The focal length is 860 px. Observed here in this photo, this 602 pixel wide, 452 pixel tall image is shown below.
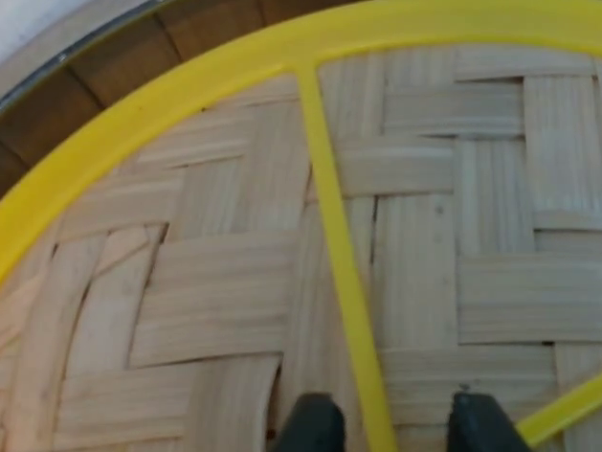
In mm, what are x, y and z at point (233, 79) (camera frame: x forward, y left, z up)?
(175, 13, 29)

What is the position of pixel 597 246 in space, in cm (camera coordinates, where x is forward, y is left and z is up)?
(14.2, -5.0, -0.3)

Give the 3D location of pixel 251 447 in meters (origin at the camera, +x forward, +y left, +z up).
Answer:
(0.138, 0.008, -0.035)

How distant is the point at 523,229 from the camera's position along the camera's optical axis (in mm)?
146

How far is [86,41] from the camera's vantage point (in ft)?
0.582

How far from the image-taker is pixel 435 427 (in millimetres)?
135

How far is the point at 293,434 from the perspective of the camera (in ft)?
0.334

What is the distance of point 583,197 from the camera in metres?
0.148

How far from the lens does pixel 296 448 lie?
0.321 ft

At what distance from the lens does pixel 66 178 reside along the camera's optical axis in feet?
0.568

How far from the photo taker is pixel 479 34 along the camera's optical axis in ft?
0.557

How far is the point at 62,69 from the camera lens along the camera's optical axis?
0.581 feet
